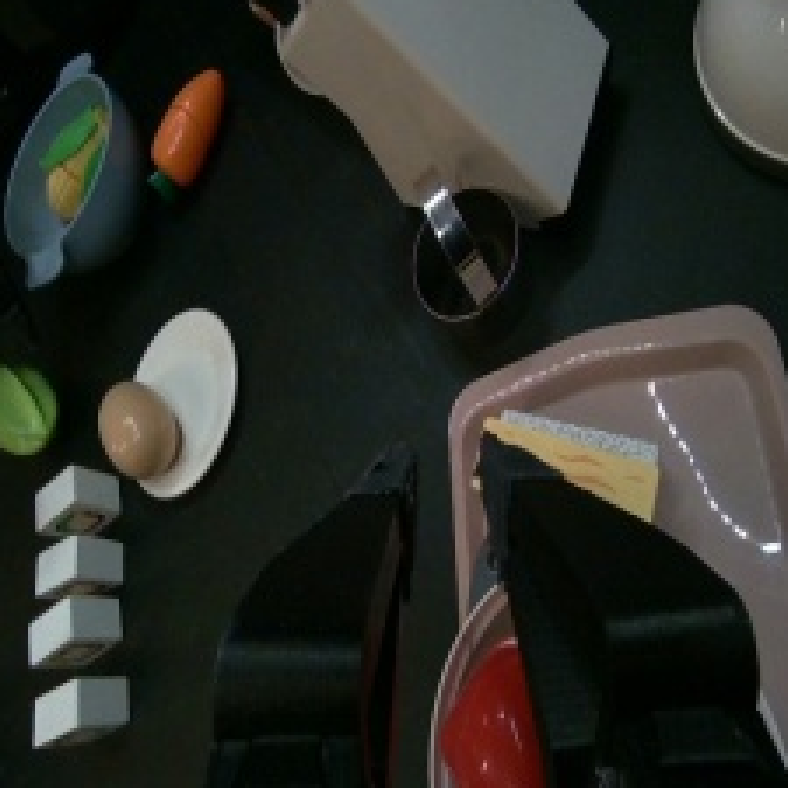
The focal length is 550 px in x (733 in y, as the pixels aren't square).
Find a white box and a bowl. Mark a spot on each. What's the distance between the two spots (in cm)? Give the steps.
White box: pixel (85, 709), depth ≈ 38.1 cm
Bowl: pixel (124, 155), depth ≈ 49.1 cm
Offset in the image plane ≈ 32.9 cm
Depth offset = 49.1 − 38.1 = 11.0 cm
Distance = √(offset in the image plane² + depth offset²) = √(32.9² + 11.0²) = 34.7 cm
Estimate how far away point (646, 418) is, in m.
0.301
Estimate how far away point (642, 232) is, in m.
0.331
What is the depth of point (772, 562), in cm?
26.1
